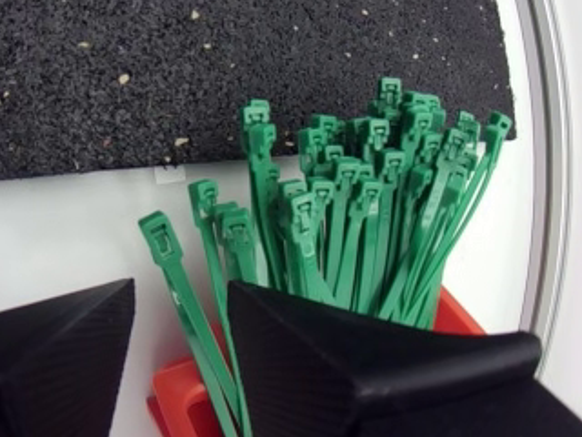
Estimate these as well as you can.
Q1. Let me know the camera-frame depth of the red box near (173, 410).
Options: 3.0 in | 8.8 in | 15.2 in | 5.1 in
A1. 5.1 in

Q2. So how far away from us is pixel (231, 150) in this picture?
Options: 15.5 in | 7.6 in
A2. 7.6 in

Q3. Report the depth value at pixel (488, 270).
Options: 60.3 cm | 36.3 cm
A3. 36.3 cm

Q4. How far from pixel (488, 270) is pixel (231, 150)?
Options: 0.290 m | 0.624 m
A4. 0.290 m

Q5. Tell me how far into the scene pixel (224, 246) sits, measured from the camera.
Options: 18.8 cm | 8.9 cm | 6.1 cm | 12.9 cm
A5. 12.9 cm

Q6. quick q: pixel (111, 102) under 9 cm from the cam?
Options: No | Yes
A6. No

